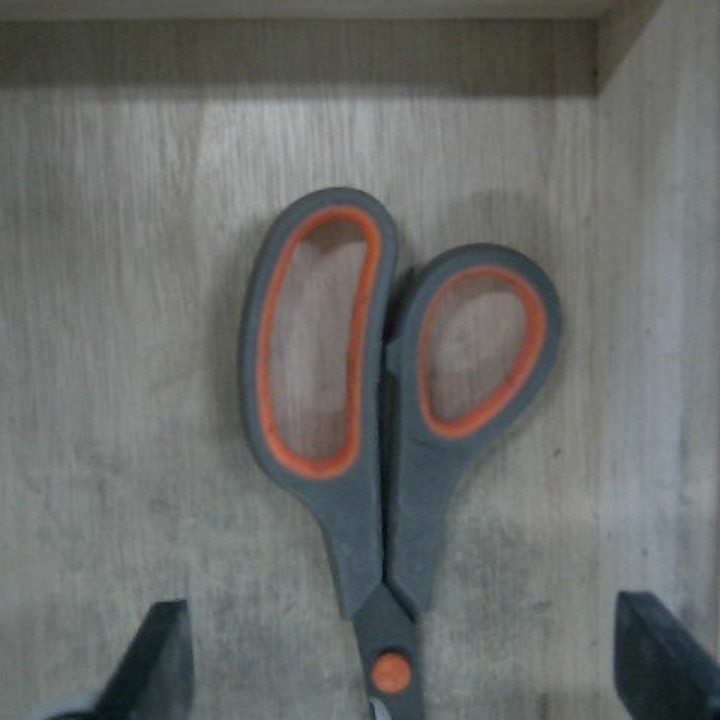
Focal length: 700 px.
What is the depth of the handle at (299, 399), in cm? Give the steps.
Physical size: about 3.3 cm
Edges: (240, 397), (376, 403)
Size in pixels = sqrt((376 - 240)^2 + (403 - 397)^2) = 136 px
Distance from the camera = focal length * physical size / size in pixels = 700 * 3.3 / 136 = 17.0 cm
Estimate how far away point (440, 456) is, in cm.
17.0
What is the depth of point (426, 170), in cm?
17.0
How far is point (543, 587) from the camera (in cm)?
18.5
